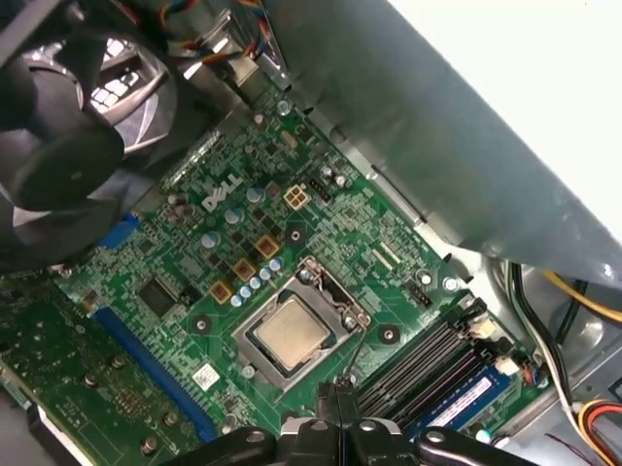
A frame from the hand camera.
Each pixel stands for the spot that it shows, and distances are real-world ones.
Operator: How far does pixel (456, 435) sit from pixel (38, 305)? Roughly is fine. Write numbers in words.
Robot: Twenty centimetres.
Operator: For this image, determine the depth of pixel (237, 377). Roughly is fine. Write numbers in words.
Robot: Twenty-two centimetres.
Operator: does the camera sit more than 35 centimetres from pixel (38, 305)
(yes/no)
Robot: No.
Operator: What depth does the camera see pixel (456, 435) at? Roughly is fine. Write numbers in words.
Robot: Ten centimetres.
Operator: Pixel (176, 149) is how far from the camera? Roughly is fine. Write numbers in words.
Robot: Sixteen centimetres.
